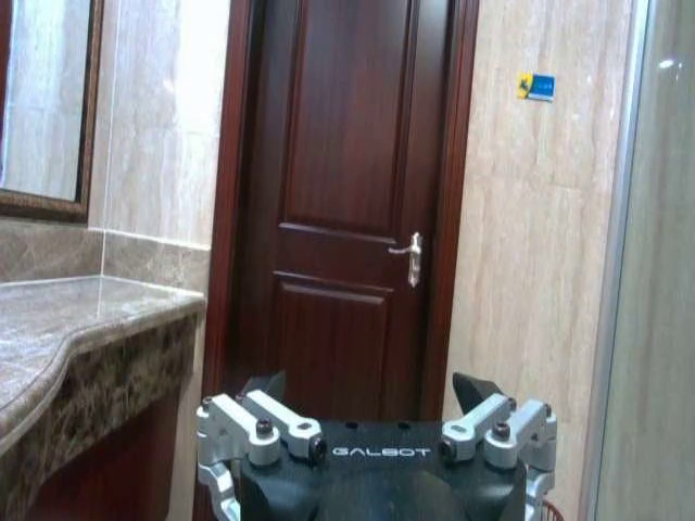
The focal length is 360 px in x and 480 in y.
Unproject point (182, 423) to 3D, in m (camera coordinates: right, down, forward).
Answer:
(-0.580, 0.405, 1.185)

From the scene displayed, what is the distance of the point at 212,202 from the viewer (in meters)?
1.190

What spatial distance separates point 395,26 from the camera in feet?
4.227

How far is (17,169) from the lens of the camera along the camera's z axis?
46.10 inches

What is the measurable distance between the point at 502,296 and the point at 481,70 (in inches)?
23.01

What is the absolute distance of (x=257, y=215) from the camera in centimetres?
128.4

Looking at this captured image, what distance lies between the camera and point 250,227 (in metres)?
1.283

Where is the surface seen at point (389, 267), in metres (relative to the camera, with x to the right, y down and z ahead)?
(0.128, 0.009, 1.290)

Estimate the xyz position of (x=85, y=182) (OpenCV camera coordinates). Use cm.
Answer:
(-82.3, -18.7, 106.7)

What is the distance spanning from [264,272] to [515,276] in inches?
34.56

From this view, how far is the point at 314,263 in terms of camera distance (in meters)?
1.289

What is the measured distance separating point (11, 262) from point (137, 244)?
0.337 m

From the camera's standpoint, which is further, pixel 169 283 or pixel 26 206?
pixel 169 283

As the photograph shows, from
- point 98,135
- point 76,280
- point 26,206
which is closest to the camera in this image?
point 26,206

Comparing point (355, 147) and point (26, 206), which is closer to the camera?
point (26, 206)

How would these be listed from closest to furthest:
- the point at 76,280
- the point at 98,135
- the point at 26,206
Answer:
the point at 26,206
the point at 76,280
the point at 98,135

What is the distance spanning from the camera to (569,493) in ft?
3.886

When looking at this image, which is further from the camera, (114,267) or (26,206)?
(114,267)

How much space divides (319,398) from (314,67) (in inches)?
35.92

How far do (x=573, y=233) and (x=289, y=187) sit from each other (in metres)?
0.995

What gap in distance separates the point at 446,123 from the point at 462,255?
0.348 m

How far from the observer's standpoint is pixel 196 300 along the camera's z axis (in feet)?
3.617

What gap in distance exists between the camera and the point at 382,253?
1.290 metres
